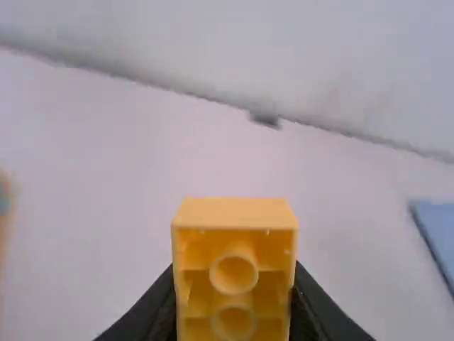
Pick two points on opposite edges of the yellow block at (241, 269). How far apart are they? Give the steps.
Real size ≈ 3.3 cm
Endpoints: (172, 269), (294, 269)
Apparent size = 294 − 172 = 122 px
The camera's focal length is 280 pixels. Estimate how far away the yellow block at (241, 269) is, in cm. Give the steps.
Distance from the camera = focal length × real size / apparent size = 280 × 3.3 / 122 = 7.6 cm
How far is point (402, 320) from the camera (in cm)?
44.2
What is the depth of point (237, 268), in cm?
7.5
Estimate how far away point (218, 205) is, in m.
0.09
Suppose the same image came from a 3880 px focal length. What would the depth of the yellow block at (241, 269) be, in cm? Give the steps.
Distance from the camera = focal length × real size / apparent size = 3880 × 3.3 / 122 = 105.0 cm
